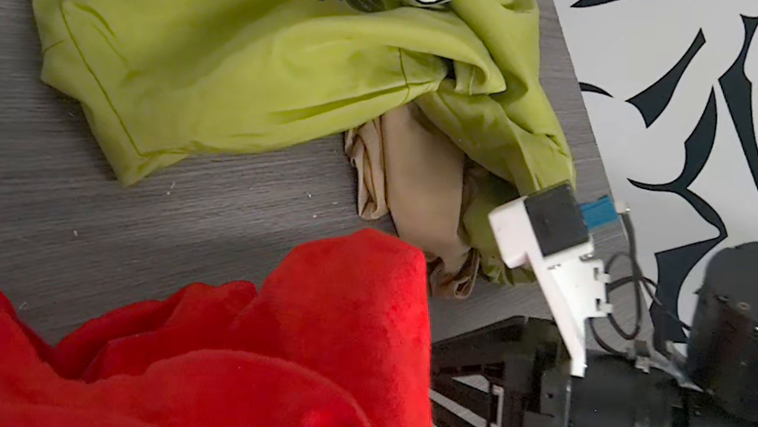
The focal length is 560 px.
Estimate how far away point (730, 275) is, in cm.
23.6
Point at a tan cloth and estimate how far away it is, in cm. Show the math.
Position in the image: (406, 160)
Endpoints: (361, 216), (466, 194)
Span in the image = √((466 − 361)² + (216 − 194)²) = 107 px
Actual span ≈ 8.2 cm
Depth = focal length × actual span / span in the image = 560 × 8.2 / 107 = 42.9 cm
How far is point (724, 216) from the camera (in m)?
0.66
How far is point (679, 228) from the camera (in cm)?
70.1
